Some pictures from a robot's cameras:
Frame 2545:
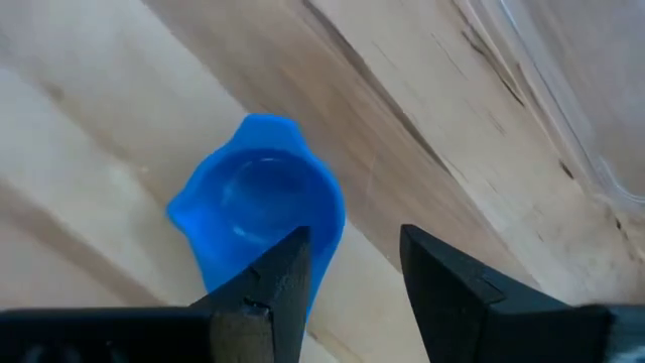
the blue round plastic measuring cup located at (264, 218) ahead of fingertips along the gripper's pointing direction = 1.6cm
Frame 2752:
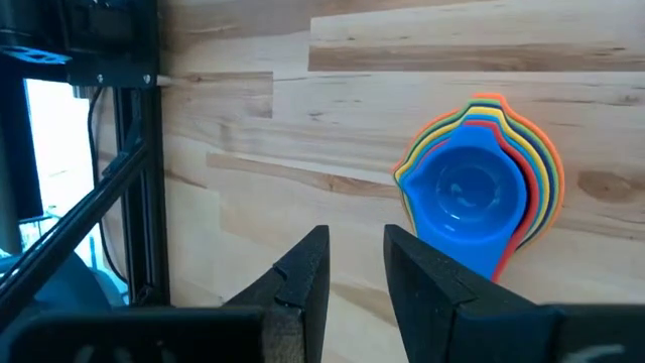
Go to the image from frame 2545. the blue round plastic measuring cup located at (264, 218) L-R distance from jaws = left by 3.5cm
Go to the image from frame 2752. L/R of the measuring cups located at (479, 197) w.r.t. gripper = right
